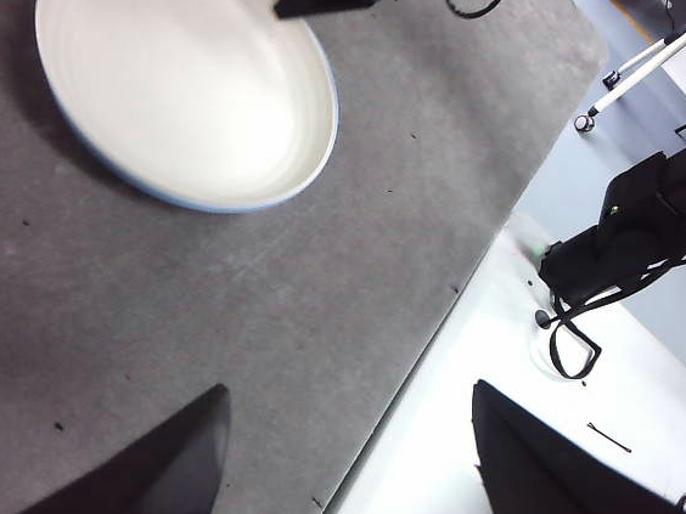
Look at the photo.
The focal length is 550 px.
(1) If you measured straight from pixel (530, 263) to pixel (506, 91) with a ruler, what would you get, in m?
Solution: Straight line: 0.230 meters.
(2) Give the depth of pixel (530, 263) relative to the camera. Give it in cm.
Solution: I'd estimate 55.1 centimeters.
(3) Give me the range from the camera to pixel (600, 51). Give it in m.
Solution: 0.834 meters.
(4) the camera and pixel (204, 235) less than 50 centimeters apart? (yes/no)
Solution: Yes.
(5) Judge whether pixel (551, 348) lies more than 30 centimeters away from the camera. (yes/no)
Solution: Yes.
